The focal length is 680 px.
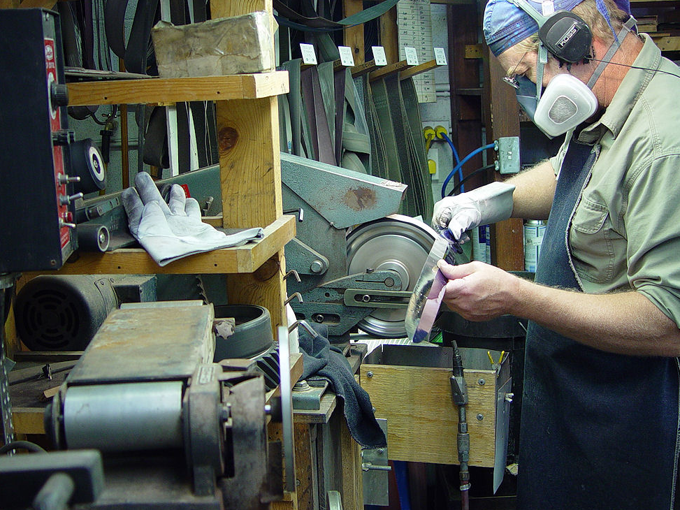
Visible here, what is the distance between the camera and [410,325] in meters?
1.76

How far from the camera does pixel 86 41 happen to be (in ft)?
8.42

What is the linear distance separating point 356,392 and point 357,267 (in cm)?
82

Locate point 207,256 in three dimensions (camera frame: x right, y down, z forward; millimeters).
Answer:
(-230, 2, 1182)

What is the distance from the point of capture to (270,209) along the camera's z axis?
4.77 feet

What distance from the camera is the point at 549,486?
174 cm

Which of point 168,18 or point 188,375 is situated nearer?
point 188,375

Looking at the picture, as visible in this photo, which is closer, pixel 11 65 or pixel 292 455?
pixel 292 455

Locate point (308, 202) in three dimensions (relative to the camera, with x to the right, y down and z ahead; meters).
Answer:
(-0.10, -0.17, 2.21)

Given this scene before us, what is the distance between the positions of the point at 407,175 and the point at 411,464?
202cm

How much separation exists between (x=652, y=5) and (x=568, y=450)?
2681mm

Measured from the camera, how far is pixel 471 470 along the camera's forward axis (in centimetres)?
261

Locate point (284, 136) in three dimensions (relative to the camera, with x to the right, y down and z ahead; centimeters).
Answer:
(-28, -59, 338)

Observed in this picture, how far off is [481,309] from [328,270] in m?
0.83

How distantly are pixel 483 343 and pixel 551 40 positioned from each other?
45.3 inches

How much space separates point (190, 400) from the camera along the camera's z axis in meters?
0.66

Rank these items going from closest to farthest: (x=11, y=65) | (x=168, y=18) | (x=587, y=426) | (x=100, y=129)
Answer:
(x=11, y=65) < (x=587, y=426) < (x=168, y=18) < (x=100, y=129)

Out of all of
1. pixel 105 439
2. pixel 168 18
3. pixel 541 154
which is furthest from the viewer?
pixel 541 154

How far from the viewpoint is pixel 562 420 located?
1707 millimetres

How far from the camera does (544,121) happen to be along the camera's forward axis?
1.65m

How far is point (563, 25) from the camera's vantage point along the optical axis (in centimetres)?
153

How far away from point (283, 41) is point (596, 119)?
2.38 metres

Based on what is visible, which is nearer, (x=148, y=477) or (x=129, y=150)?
(x=148, y=477)
